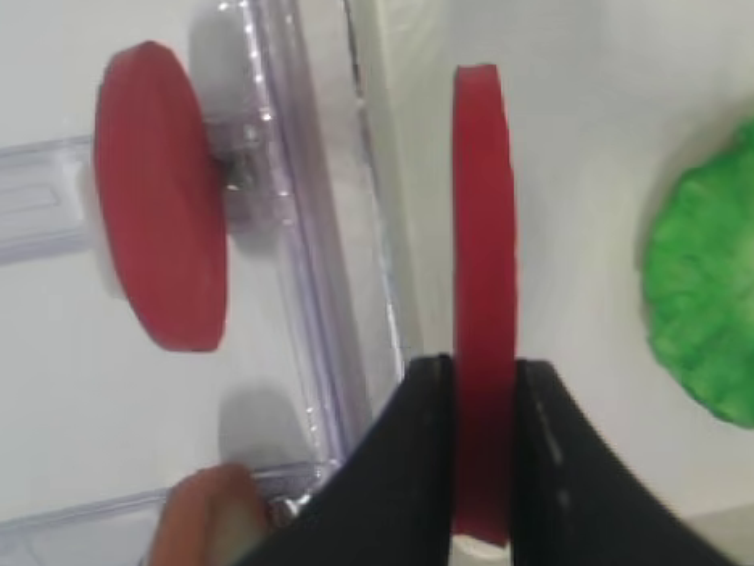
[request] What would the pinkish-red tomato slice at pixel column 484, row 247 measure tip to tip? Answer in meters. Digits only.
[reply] 0.069
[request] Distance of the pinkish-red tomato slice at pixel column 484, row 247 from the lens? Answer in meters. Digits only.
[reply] 0.107
